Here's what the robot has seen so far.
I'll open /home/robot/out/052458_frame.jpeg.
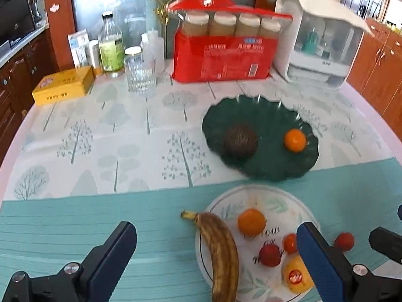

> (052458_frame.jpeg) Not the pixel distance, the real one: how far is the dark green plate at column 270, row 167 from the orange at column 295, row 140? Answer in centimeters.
7.7
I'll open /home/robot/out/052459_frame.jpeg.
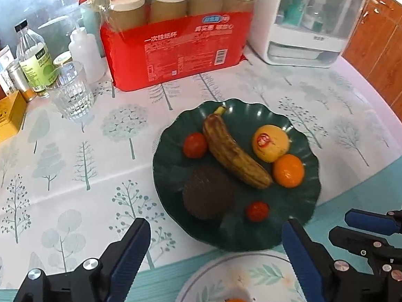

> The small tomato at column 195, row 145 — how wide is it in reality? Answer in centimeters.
3.5
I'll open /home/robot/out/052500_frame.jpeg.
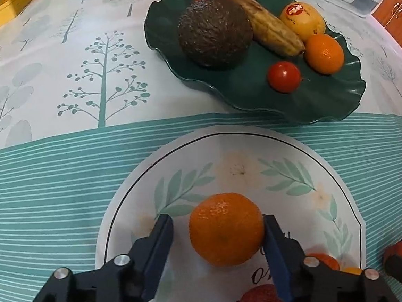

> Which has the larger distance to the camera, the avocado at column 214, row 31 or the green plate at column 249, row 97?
green plate
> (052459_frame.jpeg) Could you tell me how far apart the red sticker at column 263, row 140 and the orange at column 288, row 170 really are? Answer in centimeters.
5.4
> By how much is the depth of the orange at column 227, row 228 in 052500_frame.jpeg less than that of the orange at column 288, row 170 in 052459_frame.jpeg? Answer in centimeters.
18.2
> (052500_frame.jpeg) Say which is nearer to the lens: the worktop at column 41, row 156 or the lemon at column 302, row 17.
worktop
